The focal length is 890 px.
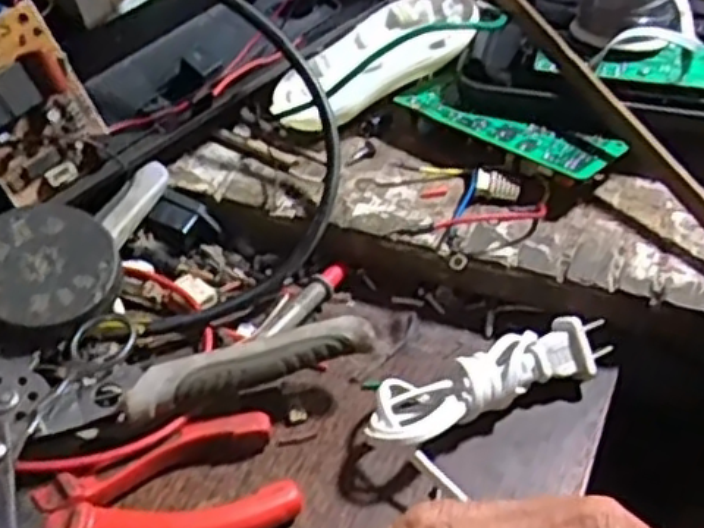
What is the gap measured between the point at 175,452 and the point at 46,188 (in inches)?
6.19

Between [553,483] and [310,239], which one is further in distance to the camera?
[310,239]

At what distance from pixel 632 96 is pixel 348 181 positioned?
150 millimetres

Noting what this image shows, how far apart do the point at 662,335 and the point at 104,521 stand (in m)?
0.244

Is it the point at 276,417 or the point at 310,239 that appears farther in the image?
the point at 310,239

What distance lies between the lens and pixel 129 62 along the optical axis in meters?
0.464

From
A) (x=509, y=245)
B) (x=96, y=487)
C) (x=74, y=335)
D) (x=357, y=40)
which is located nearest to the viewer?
(x=96, y=487)

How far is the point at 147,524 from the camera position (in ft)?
1.025

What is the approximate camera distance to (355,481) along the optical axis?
344mm

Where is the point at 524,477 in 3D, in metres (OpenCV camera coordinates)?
(0.068, 0.084, 0.346)

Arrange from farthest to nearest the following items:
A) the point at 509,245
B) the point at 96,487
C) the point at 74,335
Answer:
1. the point at 509,245
2. the point at 74,335
3. the point at 96,487

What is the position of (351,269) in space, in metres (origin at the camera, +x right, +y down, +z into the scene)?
(0.000, 0.003, 0.435)

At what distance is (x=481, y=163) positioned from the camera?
447mm

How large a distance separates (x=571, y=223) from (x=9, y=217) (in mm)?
249

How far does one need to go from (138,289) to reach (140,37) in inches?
5.39

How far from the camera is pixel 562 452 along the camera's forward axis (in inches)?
14.01

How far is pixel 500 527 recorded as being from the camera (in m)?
0.262

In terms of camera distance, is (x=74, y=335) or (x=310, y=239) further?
(x=310, y=239)

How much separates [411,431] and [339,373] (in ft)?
0.206

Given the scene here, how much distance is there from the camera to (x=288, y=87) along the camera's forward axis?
1.598ft

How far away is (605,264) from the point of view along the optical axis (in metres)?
0.398

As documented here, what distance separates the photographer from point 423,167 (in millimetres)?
456

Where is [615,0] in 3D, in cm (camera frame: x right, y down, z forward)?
(13.6, -13.6, 45.9)
